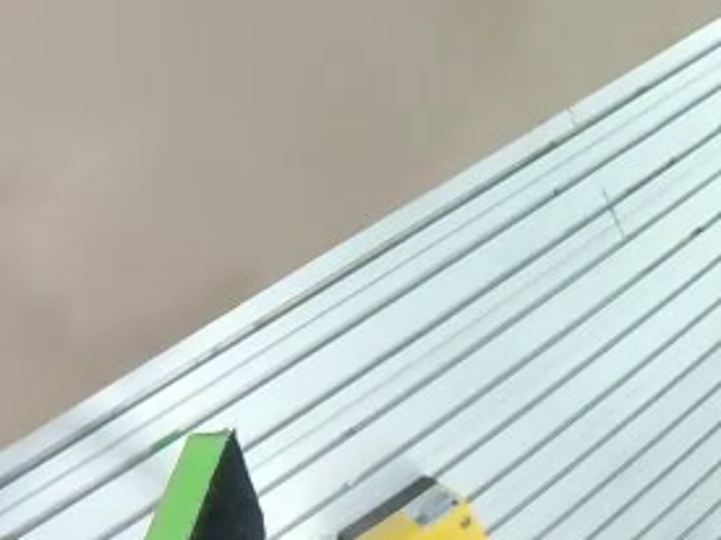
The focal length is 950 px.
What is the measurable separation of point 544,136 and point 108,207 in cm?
33.8

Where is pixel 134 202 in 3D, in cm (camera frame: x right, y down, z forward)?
(-9.9, -2.8, 40.5)

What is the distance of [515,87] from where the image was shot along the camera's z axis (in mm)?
471

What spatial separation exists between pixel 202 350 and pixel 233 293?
0.478ft

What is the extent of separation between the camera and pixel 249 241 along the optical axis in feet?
1.40

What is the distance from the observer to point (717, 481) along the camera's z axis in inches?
28.64

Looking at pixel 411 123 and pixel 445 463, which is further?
pixel 445 463

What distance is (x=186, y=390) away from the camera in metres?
0.56

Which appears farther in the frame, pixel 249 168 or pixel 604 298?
pixel 604 298

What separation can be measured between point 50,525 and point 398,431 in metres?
0.23

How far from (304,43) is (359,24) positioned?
2.9 cm

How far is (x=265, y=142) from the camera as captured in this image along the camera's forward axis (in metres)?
0.42

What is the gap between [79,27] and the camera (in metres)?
0.39

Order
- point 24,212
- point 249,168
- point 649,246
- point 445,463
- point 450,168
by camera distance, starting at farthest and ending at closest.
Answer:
point 649,246, point 445,463, point 450,168, point 249,168, point 24,212

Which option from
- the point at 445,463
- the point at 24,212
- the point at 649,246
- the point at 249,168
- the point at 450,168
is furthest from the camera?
the point at 649,246

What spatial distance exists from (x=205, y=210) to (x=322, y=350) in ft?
0.64

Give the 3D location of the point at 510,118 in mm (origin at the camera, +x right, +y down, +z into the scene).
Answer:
(75, -76, 470)

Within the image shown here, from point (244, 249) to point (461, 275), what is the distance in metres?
0.23

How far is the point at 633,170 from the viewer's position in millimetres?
666

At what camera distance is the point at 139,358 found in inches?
16.28

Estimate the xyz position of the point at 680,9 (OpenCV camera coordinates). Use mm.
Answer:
(182, -149, 506)

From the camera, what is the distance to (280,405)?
1.912 feet

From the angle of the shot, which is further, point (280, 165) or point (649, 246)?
point (649, 246)
